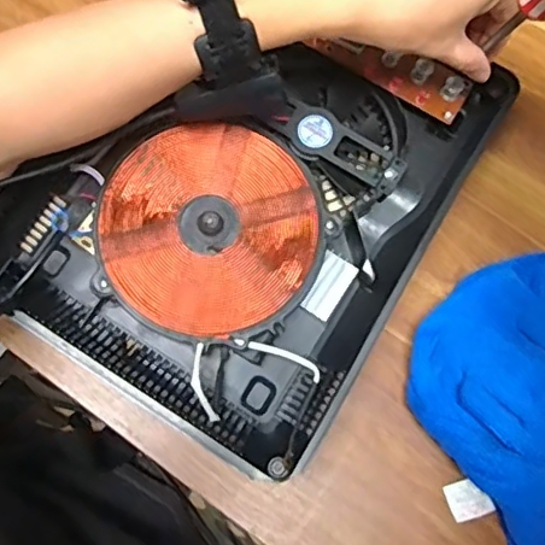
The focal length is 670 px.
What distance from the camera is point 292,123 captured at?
0.49 metres

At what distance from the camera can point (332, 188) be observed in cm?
51.6

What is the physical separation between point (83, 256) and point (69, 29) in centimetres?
18.9

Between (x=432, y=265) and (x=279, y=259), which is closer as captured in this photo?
(x=279, y=259)

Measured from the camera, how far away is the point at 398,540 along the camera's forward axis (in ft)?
1.60

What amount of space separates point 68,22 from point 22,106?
5.3cm

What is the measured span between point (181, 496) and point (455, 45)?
1.454ft

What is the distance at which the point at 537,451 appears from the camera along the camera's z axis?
43.9 centimetres

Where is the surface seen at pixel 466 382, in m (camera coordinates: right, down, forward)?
(0.128, 0.072, 0.464)

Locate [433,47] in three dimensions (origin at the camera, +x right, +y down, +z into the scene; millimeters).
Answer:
(98, -138, 407)

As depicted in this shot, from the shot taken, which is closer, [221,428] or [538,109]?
[221,428]

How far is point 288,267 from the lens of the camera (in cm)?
46.2

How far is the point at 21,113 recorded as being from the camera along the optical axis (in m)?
0.35

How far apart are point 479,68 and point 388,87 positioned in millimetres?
74

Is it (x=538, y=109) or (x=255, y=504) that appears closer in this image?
(x=255, y=504)

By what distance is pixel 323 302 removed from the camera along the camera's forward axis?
1.568 feet

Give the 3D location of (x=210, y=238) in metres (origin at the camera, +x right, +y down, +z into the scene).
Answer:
(-0.043, -0.024, 0.463)

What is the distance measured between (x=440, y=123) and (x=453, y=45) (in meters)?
0.09

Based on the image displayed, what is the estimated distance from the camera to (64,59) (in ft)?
1.14

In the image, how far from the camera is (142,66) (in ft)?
1.19

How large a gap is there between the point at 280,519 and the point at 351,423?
0.269 ft
